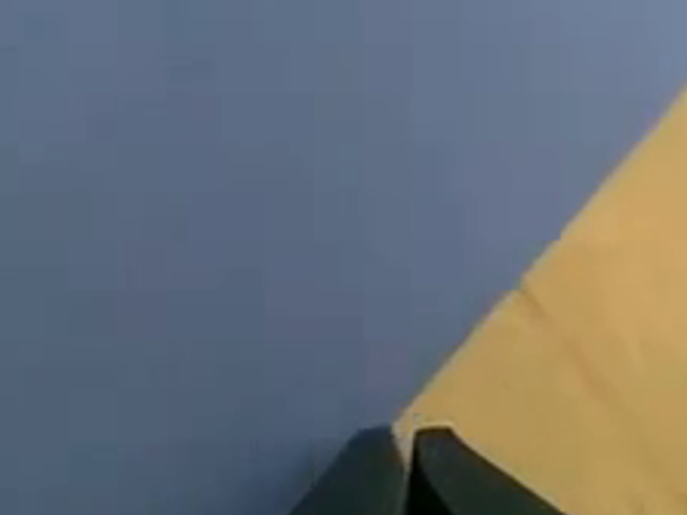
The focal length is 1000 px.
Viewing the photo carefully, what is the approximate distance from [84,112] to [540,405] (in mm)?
66

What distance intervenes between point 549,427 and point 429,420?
0.014m

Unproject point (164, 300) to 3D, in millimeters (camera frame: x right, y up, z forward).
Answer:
(-21, -5, 119)

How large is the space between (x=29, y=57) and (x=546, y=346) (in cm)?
7.3

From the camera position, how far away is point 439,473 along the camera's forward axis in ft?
0.296

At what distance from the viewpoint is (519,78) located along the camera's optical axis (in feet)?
0.424

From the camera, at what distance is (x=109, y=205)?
121 millimetres

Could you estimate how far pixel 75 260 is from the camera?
0.119 metres

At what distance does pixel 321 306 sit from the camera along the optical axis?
0.120 metres

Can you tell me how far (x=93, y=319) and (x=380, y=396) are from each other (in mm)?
35

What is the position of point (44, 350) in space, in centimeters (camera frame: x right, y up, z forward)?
(-3.5, -1.1, 11.6)

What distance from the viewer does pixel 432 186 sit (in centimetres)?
12.5

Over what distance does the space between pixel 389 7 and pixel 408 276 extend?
3.5 centimetres

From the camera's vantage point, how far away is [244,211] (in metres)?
0.122

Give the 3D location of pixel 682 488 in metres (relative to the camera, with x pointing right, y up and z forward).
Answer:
(0.040, -0.027, 0.118)

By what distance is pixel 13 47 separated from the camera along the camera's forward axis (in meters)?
0.125

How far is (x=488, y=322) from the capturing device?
0.121 metres
